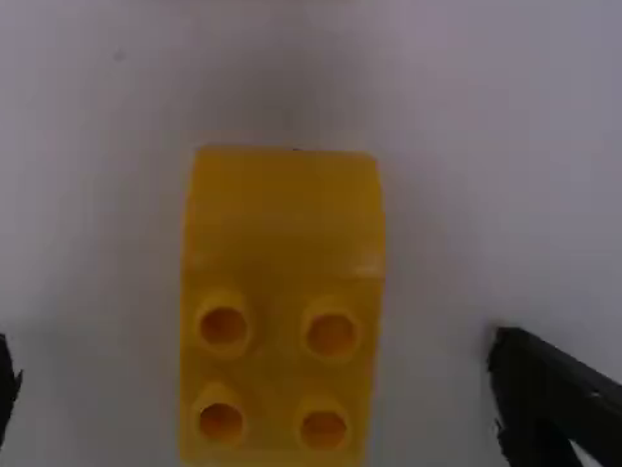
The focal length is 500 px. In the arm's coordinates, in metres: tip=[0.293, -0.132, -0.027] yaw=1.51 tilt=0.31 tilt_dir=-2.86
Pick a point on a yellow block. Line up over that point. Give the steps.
Yellow block: at (283, 306)
Spot straight below the gripper: (255, 358)
Offset right in the picture: about 0.007 m
Offset up in the picture: about 0.018 m
Picture right, in the arm's axes = (cos(yaw), sin(yaw)) = (cos(1.51), sin(1.51)) = (0.061, 0.998)
Picture up, in the arm's axes = (-sin(yaw), cos(yaw)) = (-0.998, 0.061)
Move = offset right * picture right + offset up * picture up = 0.007 * (0.061, 0.998) + 0.018 * (-0.998, 0.061) = (-0.018, 0.008) m
Target = tip + move = (0.293, -0.132) + (-0.018, 0.008) = (0.275, -0.124) m
Length of the move = sqrt((-0.018)^2 + 0.008^2) = 0.01970 m
Lined up before moving (within 0.02 m)? 0.01970 < 0.02, so yes
